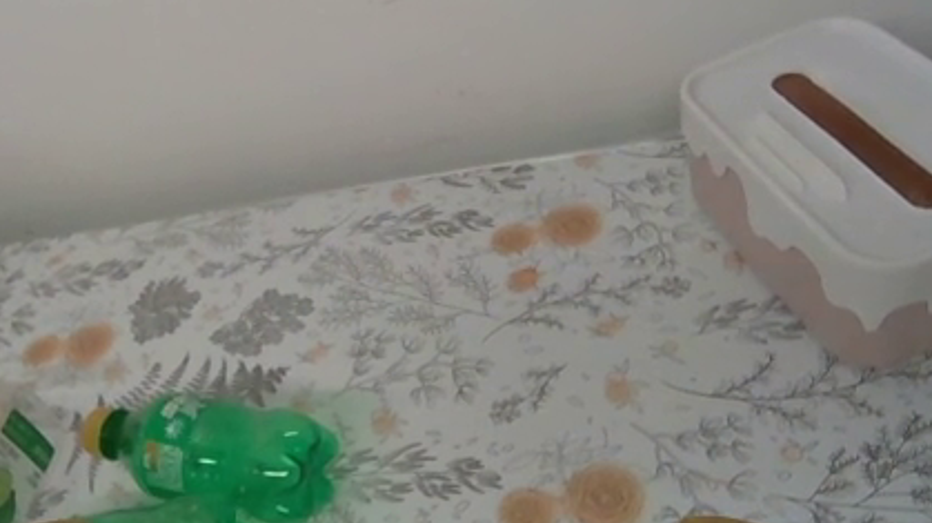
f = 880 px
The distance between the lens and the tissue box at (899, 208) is 42 cm.
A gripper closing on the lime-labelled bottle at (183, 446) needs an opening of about 5 cm.
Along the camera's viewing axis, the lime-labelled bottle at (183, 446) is 48 cm out.
